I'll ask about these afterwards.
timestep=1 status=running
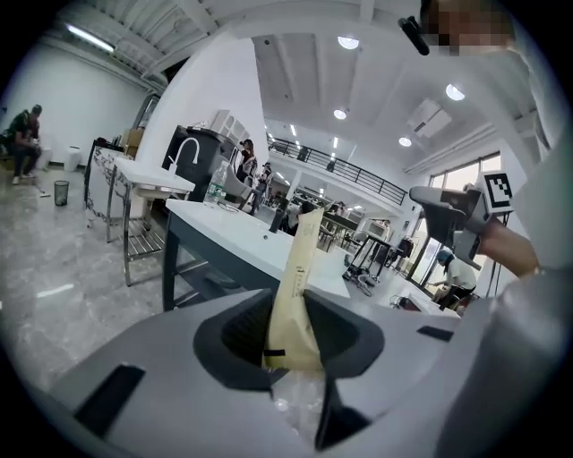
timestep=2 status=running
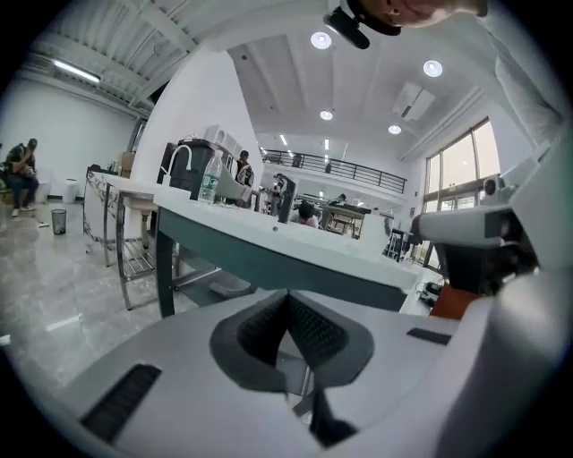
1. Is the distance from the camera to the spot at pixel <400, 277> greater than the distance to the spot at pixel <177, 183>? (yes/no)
no
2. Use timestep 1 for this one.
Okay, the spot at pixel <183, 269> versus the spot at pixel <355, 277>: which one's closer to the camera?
the spot at pixel <183, 269>
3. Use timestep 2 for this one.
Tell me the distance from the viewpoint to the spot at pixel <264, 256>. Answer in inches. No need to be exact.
roughly 9 in
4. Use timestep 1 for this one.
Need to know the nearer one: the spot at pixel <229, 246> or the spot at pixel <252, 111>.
the spot at pixel <229, 246>
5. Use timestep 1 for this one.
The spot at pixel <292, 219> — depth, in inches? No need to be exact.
roughly 76 in
